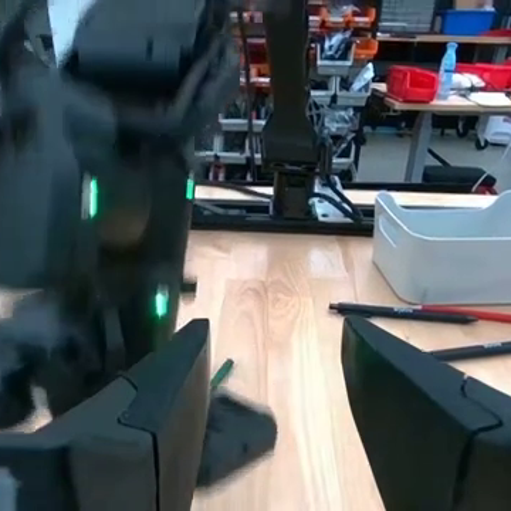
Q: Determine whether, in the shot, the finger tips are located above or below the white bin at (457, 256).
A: Below.
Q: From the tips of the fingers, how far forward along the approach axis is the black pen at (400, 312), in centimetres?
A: 31.4 cm.
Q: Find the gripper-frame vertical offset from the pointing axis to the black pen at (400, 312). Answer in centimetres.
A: Down by 15.6 cm.
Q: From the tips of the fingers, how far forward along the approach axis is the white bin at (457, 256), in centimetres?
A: 32.3 cm.
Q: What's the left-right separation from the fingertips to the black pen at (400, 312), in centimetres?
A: Right by 15.9 cm.
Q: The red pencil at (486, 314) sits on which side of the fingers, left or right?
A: Right.
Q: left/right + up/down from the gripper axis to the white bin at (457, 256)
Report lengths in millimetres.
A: Right by 210 mm / down by 99 mm.
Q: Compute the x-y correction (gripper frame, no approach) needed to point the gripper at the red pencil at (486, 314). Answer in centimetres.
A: Right by 24.5 cm / down by 15.7 cm.
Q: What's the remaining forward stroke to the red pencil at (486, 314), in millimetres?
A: 313 mm.
